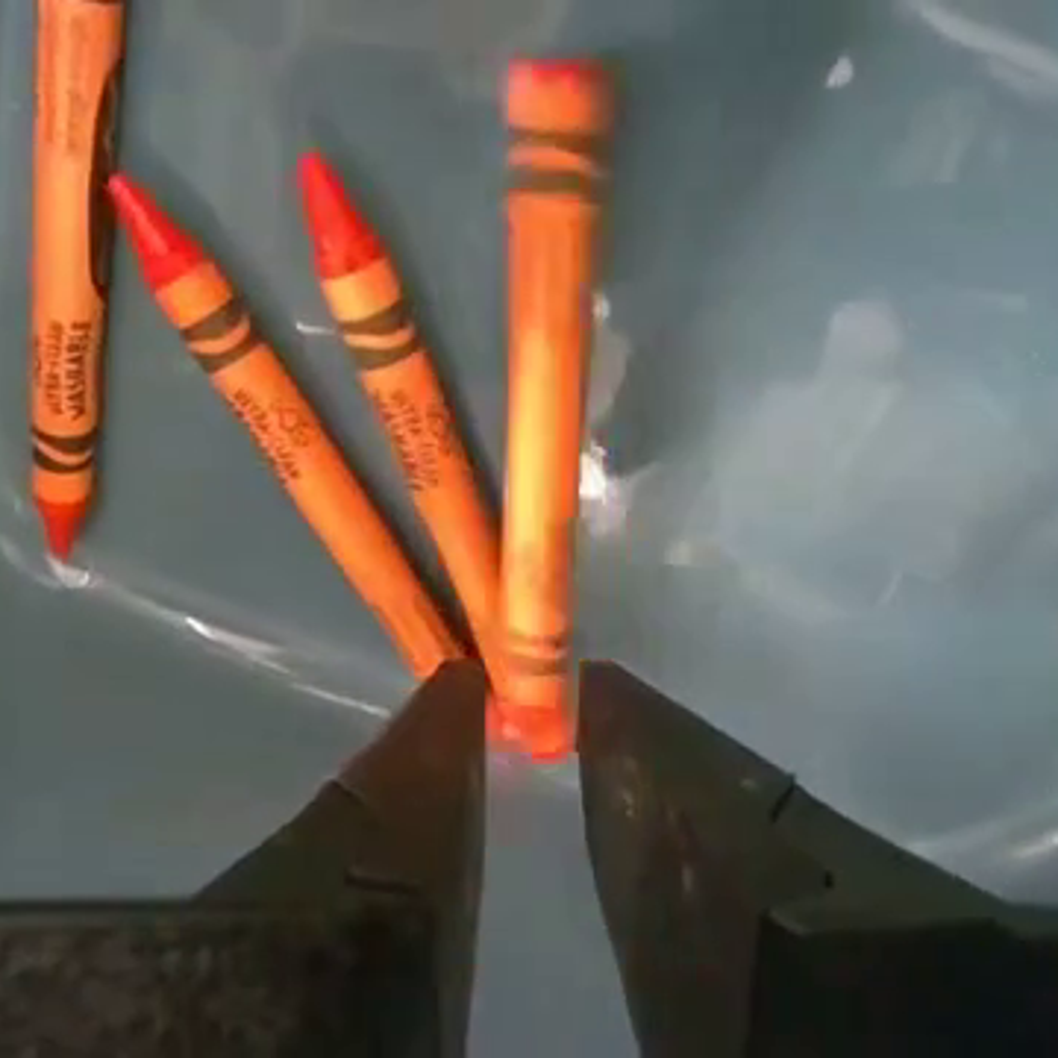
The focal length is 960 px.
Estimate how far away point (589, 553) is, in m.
0.135
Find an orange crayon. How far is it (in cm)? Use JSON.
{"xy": [542, 383], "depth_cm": 10.3}
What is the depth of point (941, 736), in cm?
14.0
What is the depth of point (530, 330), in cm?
10.2
